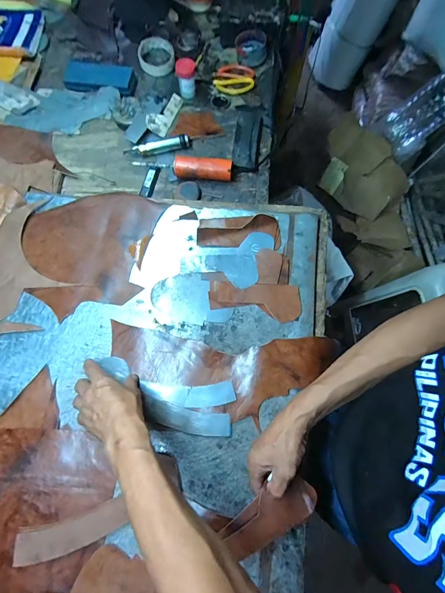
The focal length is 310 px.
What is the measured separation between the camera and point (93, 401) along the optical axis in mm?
405

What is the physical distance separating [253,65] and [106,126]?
1.258 ft

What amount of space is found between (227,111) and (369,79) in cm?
139.5

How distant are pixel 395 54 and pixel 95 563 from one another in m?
2.086

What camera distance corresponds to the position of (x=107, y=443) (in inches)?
14.11

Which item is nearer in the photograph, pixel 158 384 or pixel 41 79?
pixel 158 384

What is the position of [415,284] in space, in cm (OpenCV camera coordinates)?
(60.5, -3.7, 94.6)

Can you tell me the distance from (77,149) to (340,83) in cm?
174.6

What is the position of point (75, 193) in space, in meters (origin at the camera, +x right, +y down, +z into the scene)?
(-0.305, -0.215, 0.658)

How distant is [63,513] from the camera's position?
444 mm

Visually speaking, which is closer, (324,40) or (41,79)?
(41,79)

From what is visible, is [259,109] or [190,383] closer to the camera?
[190,383]

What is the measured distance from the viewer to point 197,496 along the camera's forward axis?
449 millimetres

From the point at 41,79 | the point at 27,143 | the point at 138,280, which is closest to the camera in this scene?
the point at 138,280

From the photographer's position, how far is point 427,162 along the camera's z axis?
145.7cm

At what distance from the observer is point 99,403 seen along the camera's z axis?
39.7 cm

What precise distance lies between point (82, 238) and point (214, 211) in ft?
0.833

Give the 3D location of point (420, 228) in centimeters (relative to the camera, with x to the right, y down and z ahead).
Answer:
(97.8, -33.3, 149.5)

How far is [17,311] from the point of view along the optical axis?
1.804ft

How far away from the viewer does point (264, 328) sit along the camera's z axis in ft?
1.712

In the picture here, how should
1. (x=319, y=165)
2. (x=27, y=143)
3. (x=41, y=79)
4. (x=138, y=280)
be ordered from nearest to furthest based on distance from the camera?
(x=138, y=280) < (x=27, y=143) < (x=41, y=79) < (x=319, y=165)

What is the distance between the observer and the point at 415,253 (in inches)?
56.38

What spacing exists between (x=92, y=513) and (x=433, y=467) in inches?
17.55
